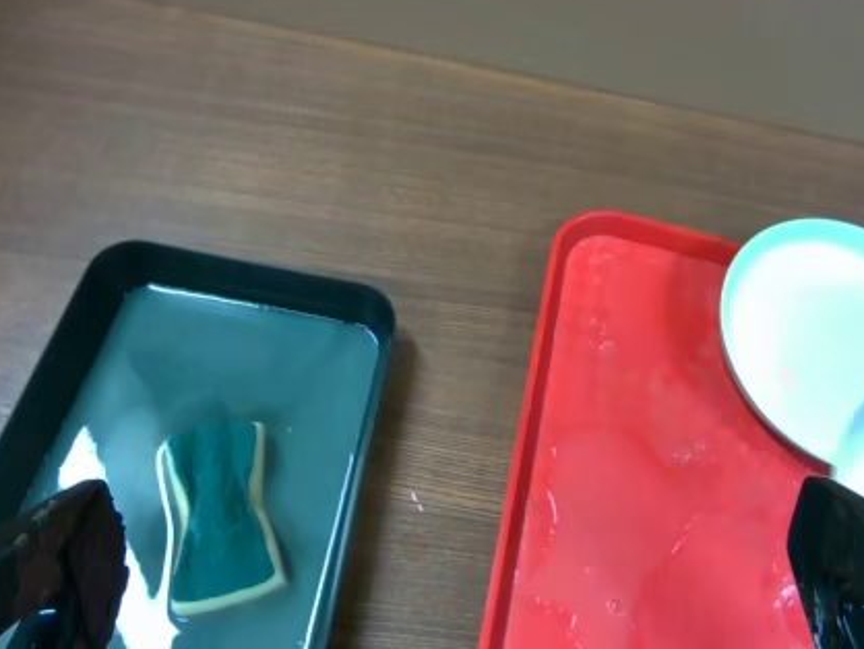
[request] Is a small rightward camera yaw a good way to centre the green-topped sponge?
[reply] no
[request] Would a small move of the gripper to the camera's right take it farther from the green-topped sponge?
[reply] yes
